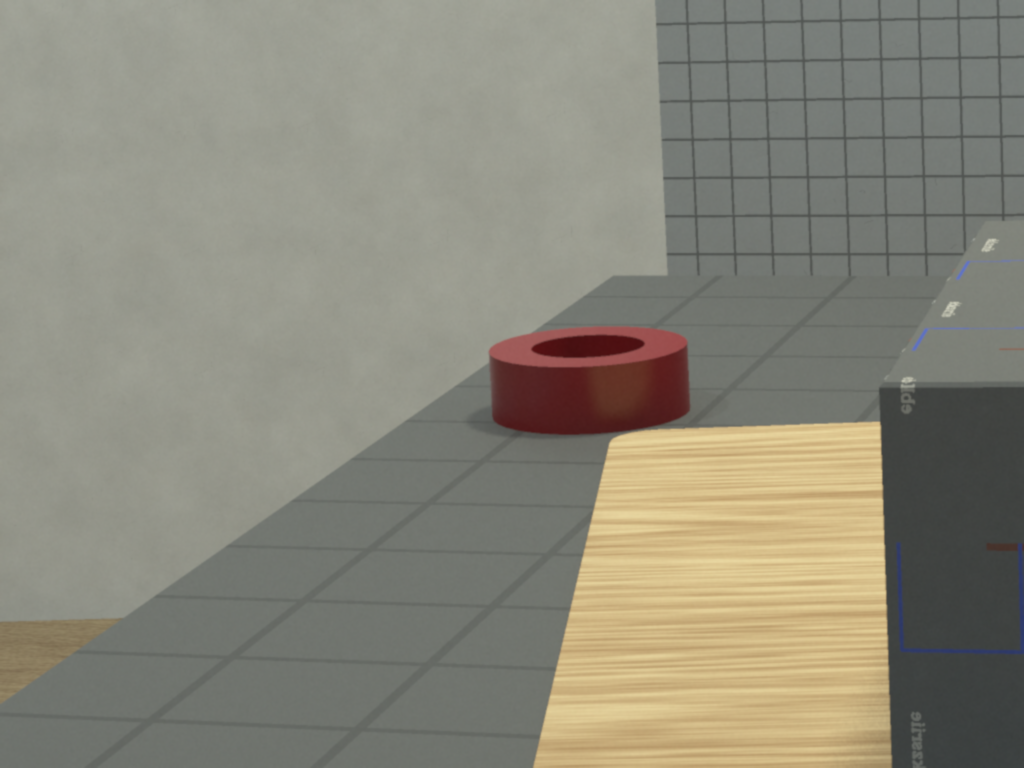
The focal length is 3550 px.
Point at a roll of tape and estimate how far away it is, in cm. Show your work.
Location: (589, 380)
Edges: (491, 385), (688, 375)
Apparent span = sqrt((688 - 491)^2 + (385 - 375)^2) = 197 px
Real span ≈ 5.5 cm
Distance from the camera = focal length * real span / apparent span = 3550 * 5.5 / 197 = 99.1 cm
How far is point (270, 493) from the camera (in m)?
3.164
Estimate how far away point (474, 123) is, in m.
3.078
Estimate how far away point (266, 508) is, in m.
3.167
